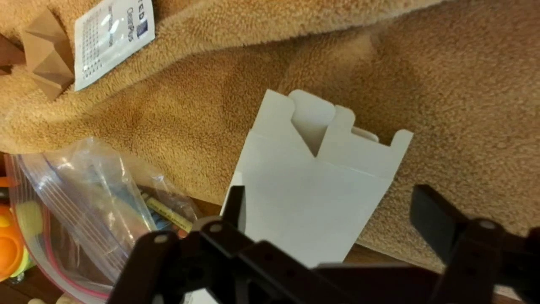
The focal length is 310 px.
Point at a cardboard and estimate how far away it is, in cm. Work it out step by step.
Location: (45, 41)
Endpoints: (30, 24), (68, 86)
Apparent span = √((68 − 30)² + (86 − 24)²) = 73 px
True span ≈ 5.5 cm
Depth = focal length × true span / apparent span = 310 × 5.5 / 73 = 23.4 cm
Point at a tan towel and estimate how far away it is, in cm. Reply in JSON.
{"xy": [430, 70], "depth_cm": 17.5}
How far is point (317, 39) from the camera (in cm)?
18.8
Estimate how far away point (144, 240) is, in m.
0.107
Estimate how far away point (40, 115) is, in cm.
24.5
